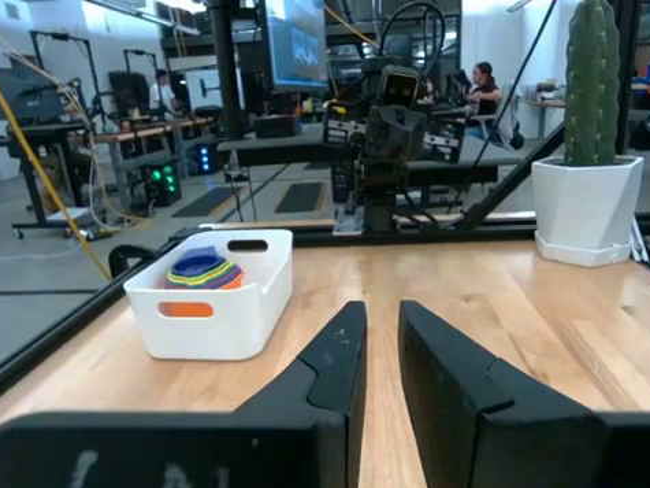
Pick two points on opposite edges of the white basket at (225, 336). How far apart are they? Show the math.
True size ≈ 17.2 cm
Edge pixels: (127, 295), (289, 295)
Apparent size = 289 − 127 = 162 px
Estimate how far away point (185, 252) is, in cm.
54.4
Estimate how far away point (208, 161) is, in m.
5.732
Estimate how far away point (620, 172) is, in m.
0.566
